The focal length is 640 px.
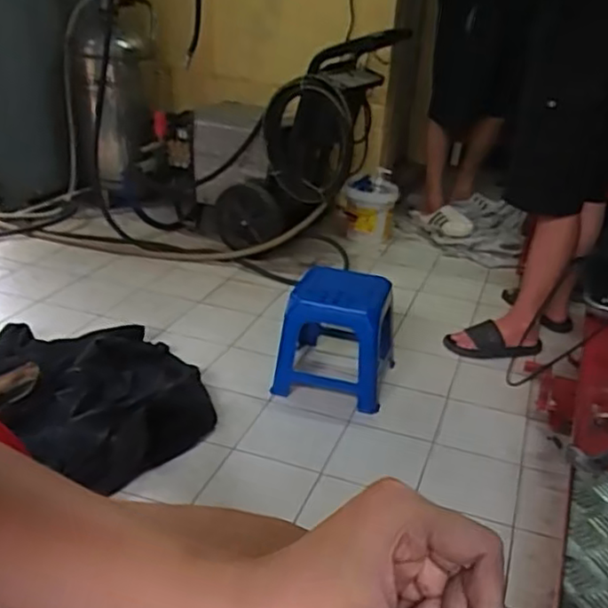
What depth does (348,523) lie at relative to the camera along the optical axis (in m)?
0.259

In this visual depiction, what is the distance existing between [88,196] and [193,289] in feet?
2.974

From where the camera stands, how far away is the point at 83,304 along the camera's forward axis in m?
1.925

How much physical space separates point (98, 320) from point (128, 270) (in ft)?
1.302

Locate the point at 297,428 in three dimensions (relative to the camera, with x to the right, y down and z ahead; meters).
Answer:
(-0.013, 0.286, 1.440)

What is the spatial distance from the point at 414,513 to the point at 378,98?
234.5cm

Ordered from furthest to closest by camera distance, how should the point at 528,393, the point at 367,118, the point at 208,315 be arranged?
the point at 367,118, the point at 208,315, the point at 528,393

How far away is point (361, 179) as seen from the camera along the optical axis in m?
2.466

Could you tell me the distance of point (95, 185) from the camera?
2.726m

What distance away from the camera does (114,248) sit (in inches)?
88.80

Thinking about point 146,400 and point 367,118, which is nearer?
point 146,400

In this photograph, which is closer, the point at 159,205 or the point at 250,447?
the point at 250,447

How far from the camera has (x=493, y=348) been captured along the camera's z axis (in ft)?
5.772

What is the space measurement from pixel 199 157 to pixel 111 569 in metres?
2.135

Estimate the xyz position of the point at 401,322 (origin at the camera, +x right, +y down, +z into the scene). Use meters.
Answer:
(0.296, 0.061, 1.917)

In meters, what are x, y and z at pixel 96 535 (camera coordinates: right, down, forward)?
(-0.101, 0.113, 0.308)

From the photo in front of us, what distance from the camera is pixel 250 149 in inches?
86.98

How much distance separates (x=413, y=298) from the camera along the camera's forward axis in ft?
7.065

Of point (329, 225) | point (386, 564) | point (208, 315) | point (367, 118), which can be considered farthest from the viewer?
point (329, 225)

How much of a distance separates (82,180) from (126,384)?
1.542 metres

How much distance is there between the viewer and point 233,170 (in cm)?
226.8

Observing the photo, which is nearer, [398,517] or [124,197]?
[398,517]

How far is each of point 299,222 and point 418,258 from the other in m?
0.551
